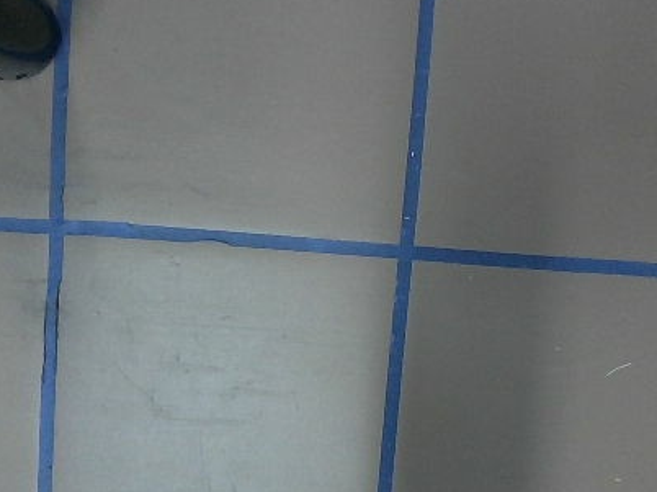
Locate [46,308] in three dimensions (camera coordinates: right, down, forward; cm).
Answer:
(-19.6, 4.3, 52.6)

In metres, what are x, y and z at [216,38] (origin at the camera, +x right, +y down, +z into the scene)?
(-0.075, -0.139, 0.515)

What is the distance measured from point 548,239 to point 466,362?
0.331 ft

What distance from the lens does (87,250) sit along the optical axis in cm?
52.4

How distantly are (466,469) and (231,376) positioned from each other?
0.584 ft

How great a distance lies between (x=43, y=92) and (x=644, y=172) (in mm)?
410

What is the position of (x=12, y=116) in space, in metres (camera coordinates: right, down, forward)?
(-0.215, -0.087, 0.522)

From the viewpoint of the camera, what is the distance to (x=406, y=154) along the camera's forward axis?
515 millimetres

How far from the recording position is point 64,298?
1.725 ft

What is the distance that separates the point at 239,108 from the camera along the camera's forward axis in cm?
51.7

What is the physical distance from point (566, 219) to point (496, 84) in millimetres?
103

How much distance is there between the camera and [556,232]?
20.27 inches

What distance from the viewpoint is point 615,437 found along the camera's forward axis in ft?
1.706

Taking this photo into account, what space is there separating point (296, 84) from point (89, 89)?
14.0 centimetres

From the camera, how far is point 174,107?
51.8cm

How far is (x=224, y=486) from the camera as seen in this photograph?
52.9cm

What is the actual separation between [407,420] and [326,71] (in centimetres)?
24.6

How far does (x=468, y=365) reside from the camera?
0.521 meters
